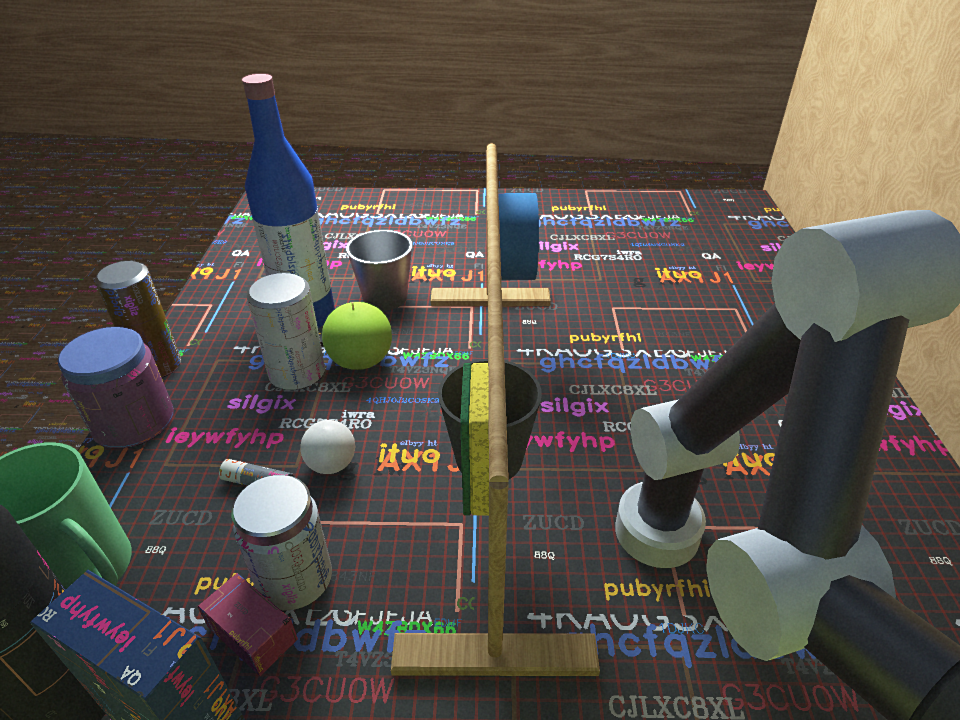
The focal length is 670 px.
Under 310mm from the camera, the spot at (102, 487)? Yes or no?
No.
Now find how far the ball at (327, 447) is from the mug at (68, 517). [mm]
Around 216mm.
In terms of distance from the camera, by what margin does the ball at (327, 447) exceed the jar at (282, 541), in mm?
Around 139mm.
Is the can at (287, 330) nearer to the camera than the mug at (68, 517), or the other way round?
The mug.
